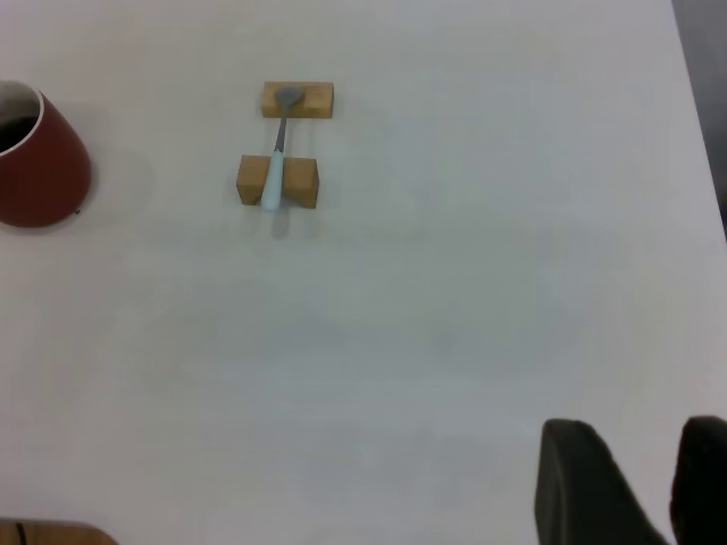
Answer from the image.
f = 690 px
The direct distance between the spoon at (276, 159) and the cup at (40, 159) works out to 175 mm.
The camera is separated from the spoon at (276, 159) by 548 mm.
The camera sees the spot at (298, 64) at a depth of 655 mm.
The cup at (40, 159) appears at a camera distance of 522 mm.
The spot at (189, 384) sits 500 mm from the camera.
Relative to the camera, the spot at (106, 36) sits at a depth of 680 mm.
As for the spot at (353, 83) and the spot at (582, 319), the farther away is the spot at (353, 83).
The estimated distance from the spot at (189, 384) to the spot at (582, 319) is 292 mm.
